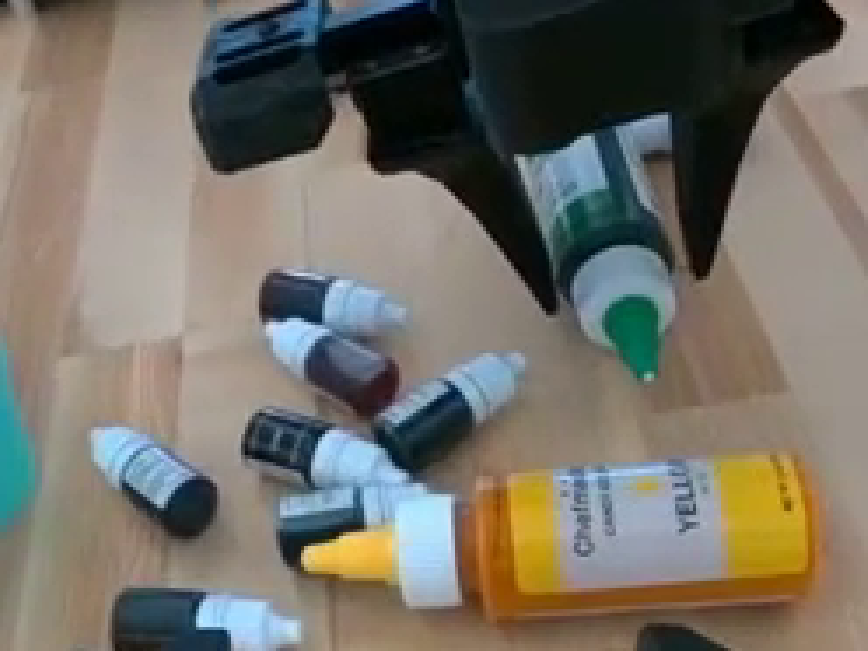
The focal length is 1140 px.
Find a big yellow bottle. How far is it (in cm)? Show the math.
Location: (684, 530)
Opposite edges: (302, 560), (815, 523)
Size in the image = √((815 - 302)² + (560 - 523)²) = 514 px
Physical size ≈ 12.0 cm
Distance = focal length × physical size / size in the image = 1140 × 12.0 / 514 = 26.6 cm
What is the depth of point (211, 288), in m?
0.40
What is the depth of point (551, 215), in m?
0.33
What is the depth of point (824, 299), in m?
0.33
